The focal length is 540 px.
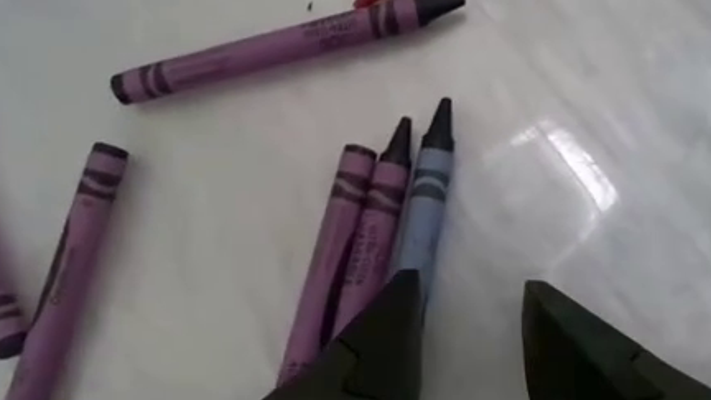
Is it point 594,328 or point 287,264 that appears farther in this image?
point 287,264

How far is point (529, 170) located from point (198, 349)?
0.09m

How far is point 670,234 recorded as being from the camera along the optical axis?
0.344 ft

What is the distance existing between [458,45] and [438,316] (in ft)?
0.21

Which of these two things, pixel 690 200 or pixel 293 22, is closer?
pixel 690 200

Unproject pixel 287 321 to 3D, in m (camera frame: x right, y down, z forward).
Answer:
(-0.015, 0.028, 0.124)

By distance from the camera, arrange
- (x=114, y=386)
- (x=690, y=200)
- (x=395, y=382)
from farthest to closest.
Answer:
(x=114, y=386) → (x=690, y=200) → (x=395, y=382)

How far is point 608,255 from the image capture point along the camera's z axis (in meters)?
0.11

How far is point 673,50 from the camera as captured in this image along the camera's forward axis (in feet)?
0.37

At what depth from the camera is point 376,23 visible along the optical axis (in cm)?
13.1

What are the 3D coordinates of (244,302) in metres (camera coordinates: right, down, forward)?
(-0.025, 0.024, 0.129)

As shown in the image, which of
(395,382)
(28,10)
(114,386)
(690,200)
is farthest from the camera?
(28,10)

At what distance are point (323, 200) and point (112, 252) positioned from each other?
2.20 inches

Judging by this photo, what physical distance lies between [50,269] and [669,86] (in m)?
0.16

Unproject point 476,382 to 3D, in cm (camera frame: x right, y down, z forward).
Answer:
(2.6, 3.8, 10.9)

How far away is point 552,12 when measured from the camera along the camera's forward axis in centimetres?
12.5

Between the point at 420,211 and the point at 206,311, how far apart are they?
56mm

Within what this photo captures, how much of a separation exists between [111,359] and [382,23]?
0.10 metres

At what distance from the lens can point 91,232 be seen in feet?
0.46

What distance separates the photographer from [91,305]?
0.14 metres

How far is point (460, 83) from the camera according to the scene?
0.13 meters

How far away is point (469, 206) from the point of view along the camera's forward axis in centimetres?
11.9

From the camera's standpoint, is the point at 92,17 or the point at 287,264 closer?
the point at 287,264
